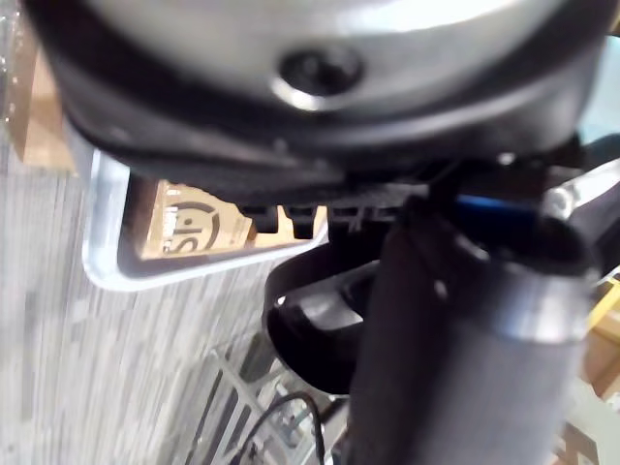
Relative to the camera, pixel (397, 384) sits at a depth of 0.05 m.
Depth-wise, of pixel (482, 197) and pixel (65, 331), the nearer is pixel (482, 197).
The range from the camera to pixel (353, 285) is 0.13 m.
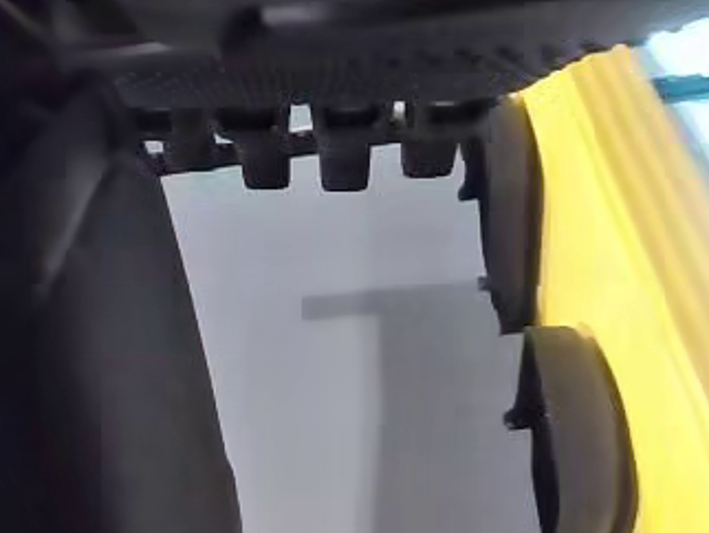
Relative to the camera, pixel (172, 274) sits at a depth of 0.07 m.
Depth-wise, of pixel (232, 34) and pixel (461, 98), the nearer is pixel (232, 34).
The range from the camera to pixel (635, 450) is 0.41 m.
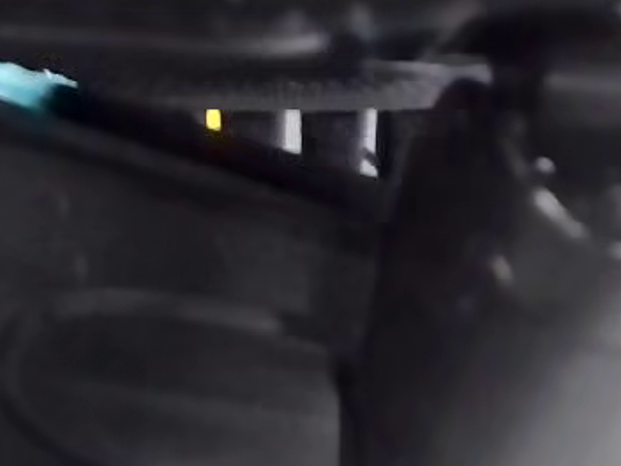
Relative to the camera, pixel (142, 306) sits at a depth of 0.07 m.
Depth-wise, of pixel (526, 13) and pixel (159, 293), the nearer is pixel (526, 13).
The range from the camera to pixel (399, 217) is 0.06 m.
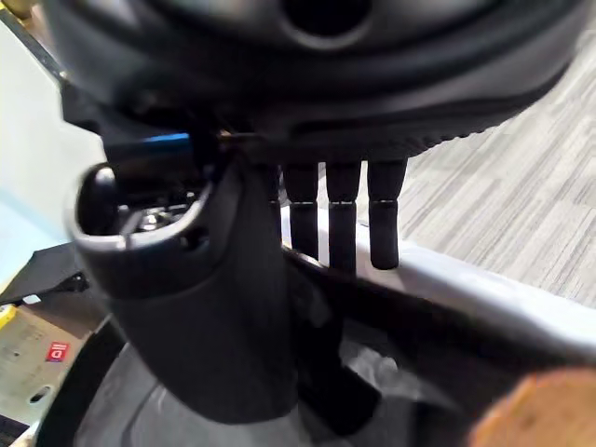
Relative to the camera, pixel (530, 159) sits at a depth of 0.85 m.
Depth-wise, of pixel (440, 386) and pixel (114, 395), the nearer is pixel (440, 386).
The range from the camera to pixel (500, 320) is 0.11 m.
